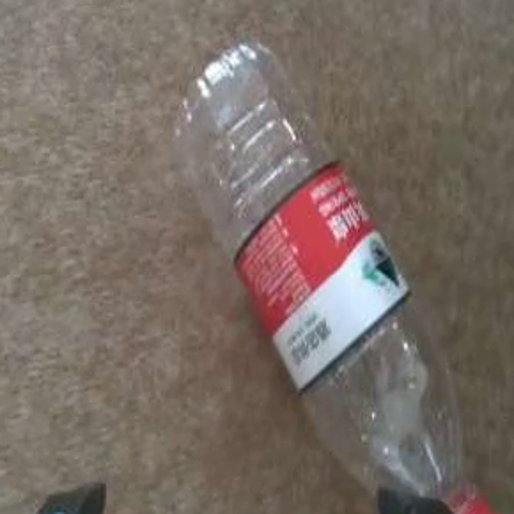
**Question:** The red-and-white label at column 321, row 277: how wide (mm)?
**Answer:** About 61 mm.

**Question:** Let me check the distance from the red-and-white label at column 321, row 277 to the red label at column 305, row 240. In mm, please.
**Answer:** I'd say 14 mm.

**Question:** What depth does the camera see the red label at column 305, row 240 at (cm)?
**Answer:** The camera is 25.8 cm from the red label at column 305, row 240.

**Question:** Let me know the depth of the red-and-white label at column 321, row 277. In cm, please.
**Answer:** About 25.5 cm.

